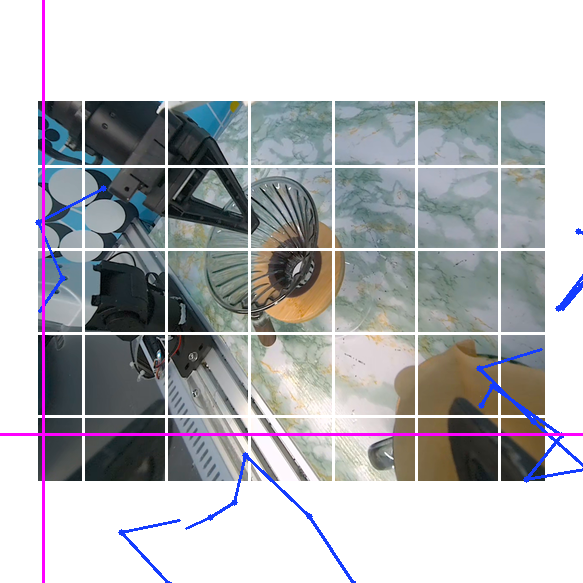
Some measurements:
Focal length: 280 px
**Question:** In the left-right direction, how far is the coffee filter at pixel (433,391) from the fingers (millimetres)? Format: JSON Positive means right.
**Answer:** {"right_mm": 67}

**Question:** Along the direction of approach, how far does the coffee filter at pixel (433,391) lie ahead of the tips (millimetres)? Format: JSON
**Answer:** {"value_mm": 40}

